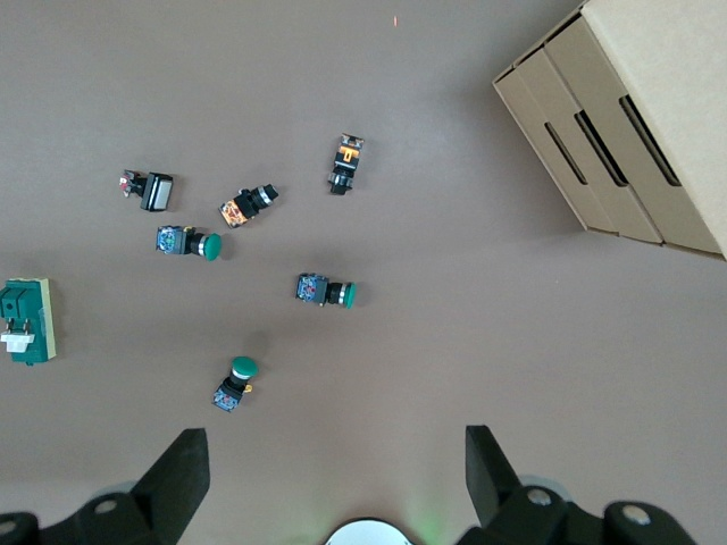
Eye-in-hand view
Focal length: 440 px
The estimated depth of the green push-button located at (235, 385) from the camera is 0.640 meters.
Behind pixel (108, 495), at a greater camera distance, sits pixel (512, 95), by 0.436 meters.
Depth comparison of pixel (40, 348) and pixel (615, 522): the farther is pixel (40, 348).
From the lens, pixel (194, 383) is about 0.665 meters away.
